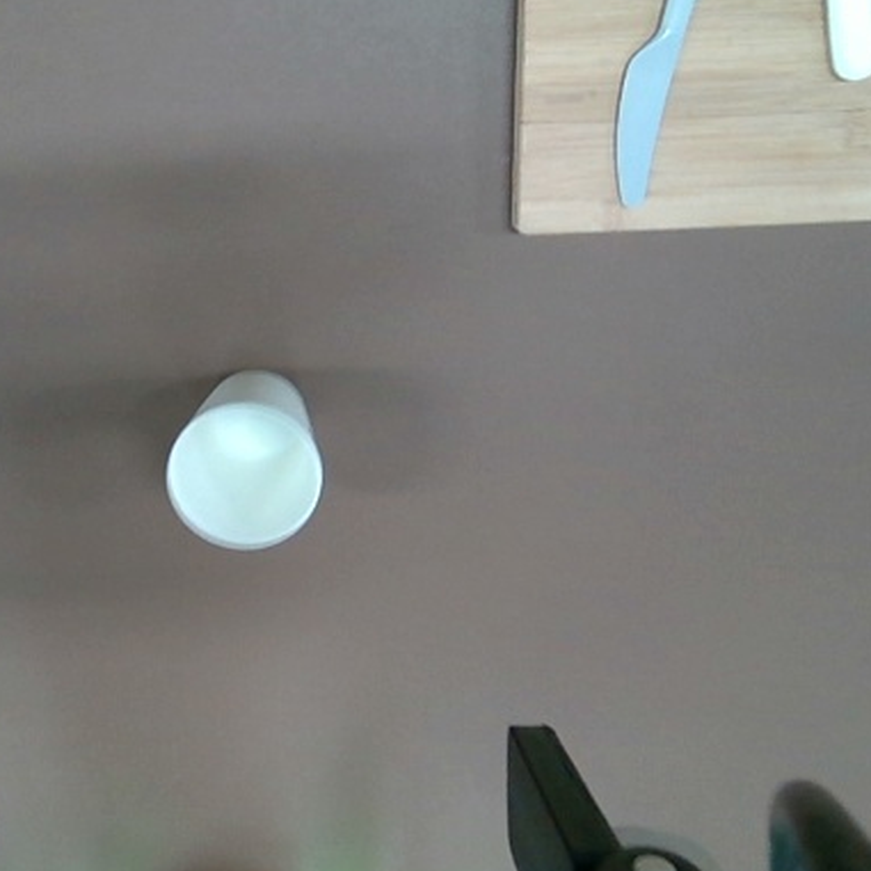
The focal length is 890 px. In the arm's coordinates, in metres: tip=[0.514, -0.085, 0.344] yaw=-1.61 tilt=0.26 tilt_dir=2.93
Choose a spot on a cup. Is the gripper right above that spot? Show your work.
Cup: at (245, 474)
Spot straight below the gripper: (306, 298)
Gap right in the image ≈ -0.032 m
Gap up in the image ≈ -0.085 m
Image right, in the arm's axes = (cos(yaw), sin(yaw)) = (cos(-1.61), sin(-1.61)) = (-0.039, -0.999)
Image up, in the arm's axes = (-sin(yaw), cos(yaw)) = (0.999, -0.039)
Move = gap right * image right + gap up * image up = -0.032 * (-0.039, -0.999) + (-0.085) * (0.999, -0.039) = (-0.084, 0.035) m
Target = tip + move = (0.514, -0.085) + (-0.084, 0.035) = (0.430, -0.050) m
Length of the move = sqrt((-0.084)^2 + 0.035^2) = 0.091 m
Lined up (within 0.02 m)? 0.091 >= 0.02, so no
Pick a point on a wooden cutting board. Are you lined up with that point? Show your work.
Wooden cutting board: at (769, 142)
Spot straight below the gripper: (306, 298)
Gap right in the image ≈ 0.232 m
Gap up in the image ≈ 0.081 m
Image right, in the arm's axes = (cos(yaw), sin(yaw)) = (cos(-1.61), sin(-1.61)) = (-0.039, -0.999)
Image up, in the arm's axes = (-sin(yaw), cos(yaw)) = (0.999, -0.039)
Move = gap right * image right + gap up * image up = 0.232 * (-0.039, -0.999) + 0.081 * (0.999, -0.039) = (0.072, -0.235) m
Target = tip + move = (0.514, -0.085) + (0.072, -0.235) = (0.586, -0.320) m
Length of the move = sqrt(0.072^2 + (-0.235)^2) = 0.246 m
Lined up (within 0.02 m)? 0.246 >= 0.02, so no
